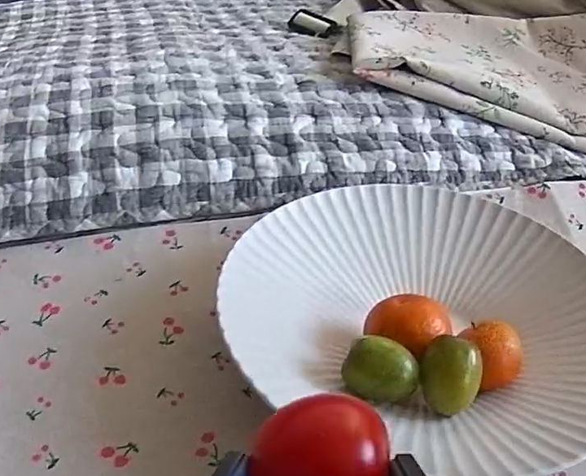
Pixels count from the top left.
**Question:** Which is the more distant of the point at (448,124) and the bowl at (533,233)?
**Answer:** The point at (448,124).

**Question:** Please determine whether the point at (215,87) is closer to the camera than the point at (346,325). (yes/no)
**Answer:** No.

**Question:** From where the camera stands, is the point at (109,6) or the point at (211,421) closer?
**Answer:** The point at (211,421).

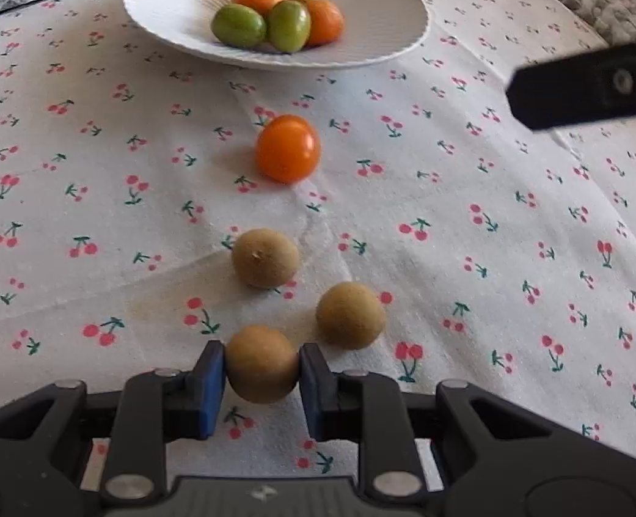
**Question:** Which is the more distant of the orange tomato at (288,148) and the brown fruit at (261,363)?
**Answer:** The orange tomato.

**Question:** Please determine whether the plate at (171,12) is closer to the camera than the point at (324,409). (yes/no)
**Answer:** No.

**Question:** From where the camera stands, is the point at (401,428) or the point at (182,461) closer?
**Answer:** The point at (401,428).

